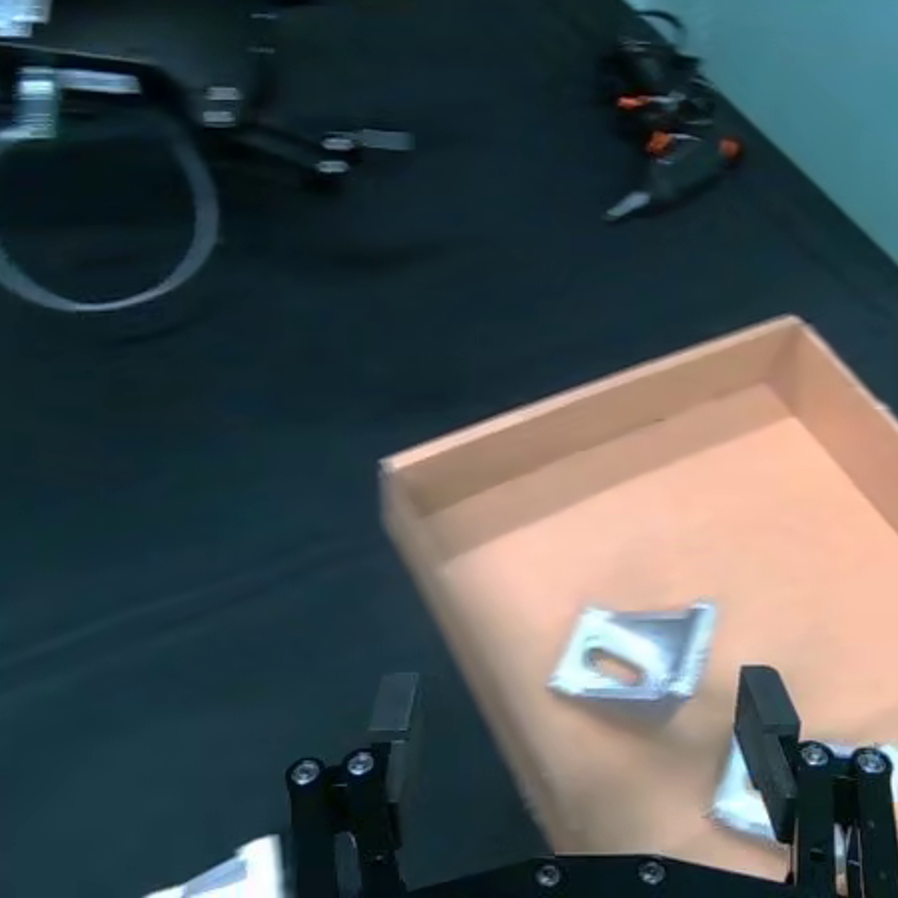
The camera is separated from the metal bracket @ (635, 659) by 11 in.
